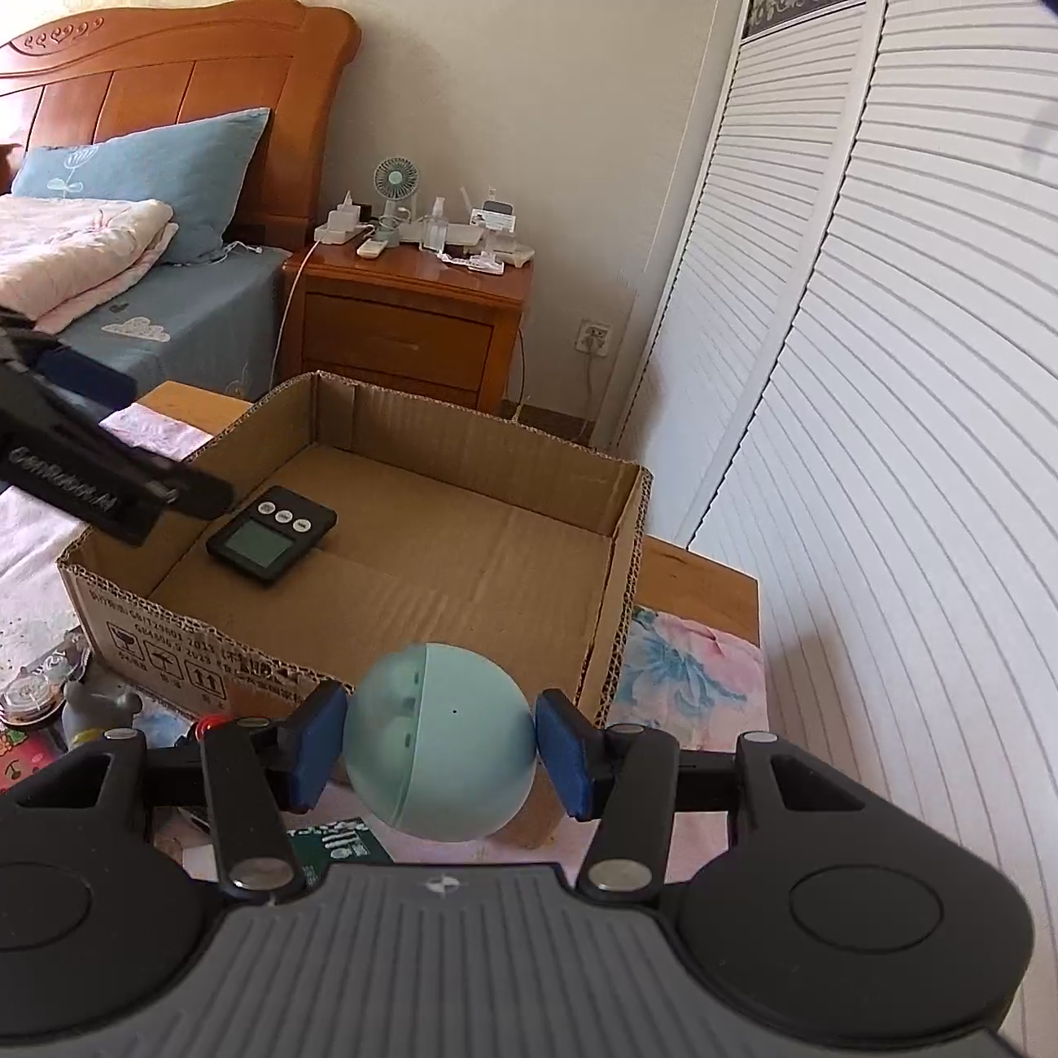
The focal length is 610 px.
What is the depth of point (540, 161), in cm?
118.8
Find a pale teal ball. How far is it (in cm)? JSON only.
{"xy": [439, 741], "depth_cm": 11.9}
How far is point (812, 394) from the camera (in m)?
0.528
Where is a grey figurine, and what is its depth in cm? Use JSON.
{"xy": [97, 708], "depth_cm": 23.5}
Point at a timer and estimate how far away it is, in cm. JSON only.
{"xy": [271, 534], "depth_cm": 35.1}
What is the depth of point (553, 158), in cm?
117.7
